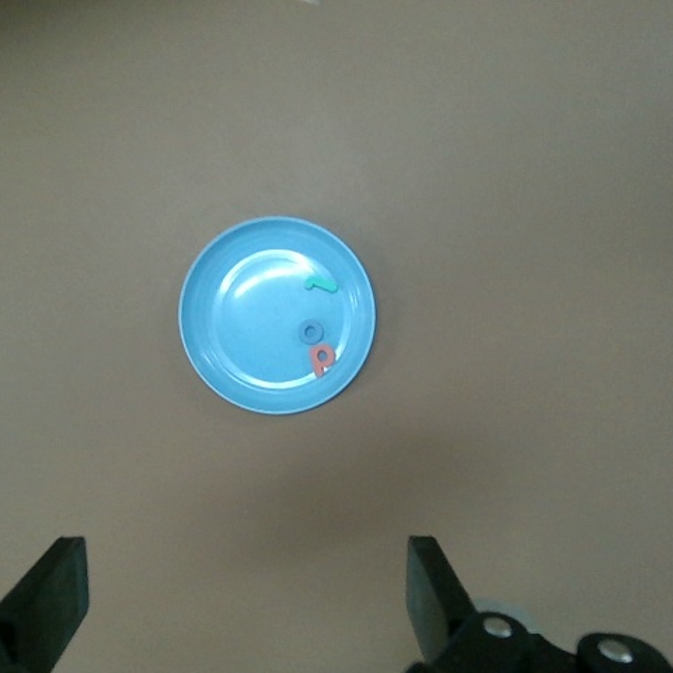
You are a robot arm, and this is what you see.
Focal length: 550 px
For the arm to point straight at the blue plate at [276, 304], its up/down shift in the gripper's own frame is 66 millimeters up.
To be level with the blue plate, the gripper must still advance 406 millimeters.
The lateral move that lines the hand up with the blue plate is 3 millimeters right.
